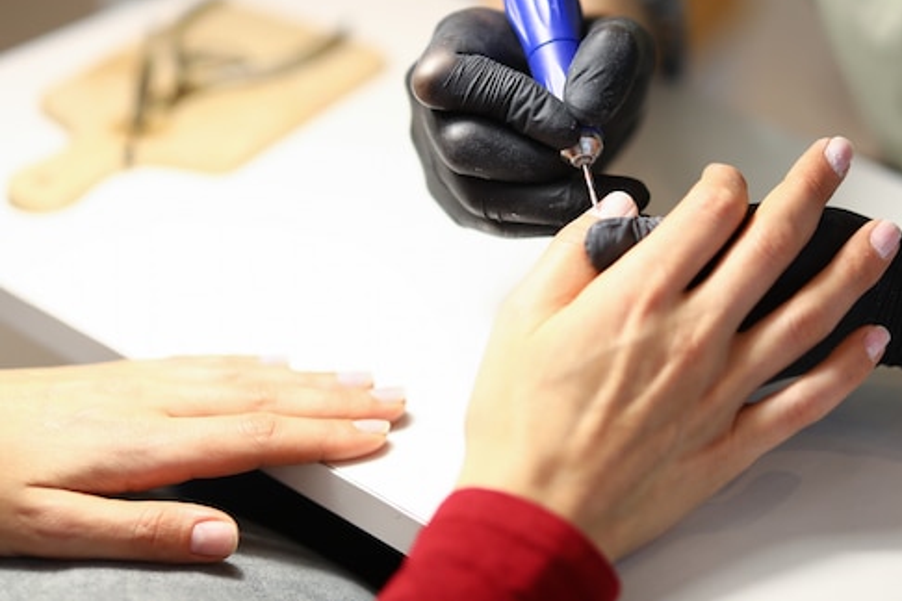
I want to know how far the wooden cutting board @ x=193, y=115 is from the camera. The depth is 0.983 m.
